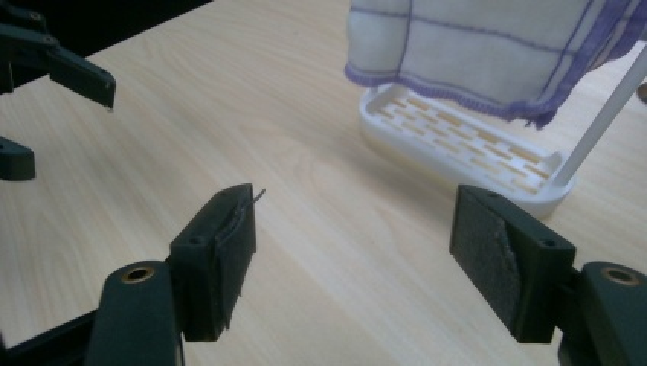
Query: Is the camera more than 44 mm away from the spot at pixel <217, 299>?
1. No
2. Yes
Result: 2
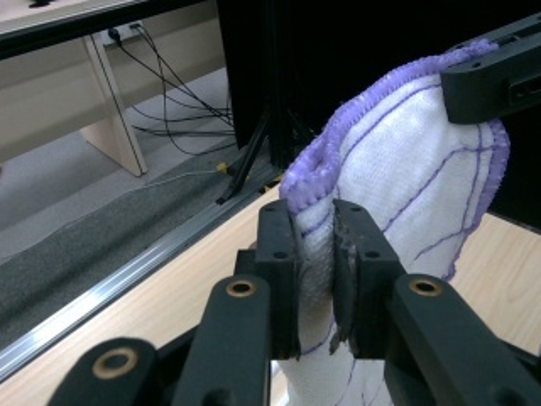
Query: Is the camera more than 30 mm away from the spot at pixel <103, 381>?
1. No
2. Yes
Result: 2
